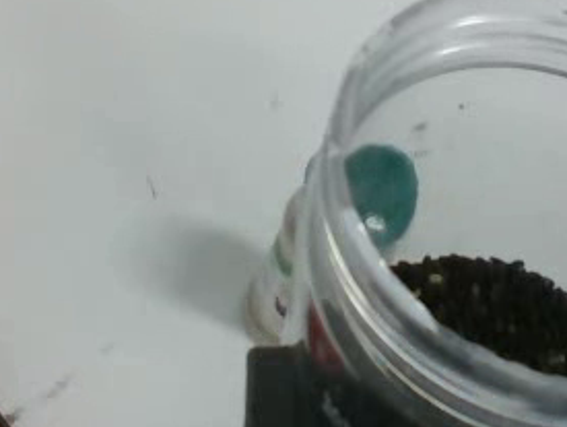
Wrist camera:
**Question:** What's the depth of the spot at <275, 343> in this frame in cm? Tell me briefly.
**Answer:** Close to 46.8 cm.

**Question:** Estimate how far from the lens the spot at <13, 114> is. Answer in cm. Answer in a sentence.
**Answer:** The depth is 50.6 cm.

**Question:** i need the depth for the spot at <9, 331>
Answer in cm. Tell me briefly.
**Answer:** About 46.2 cm from the camera.

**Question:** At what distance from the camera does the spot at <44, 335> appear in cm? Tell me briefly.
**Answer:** About 46.4 cm.

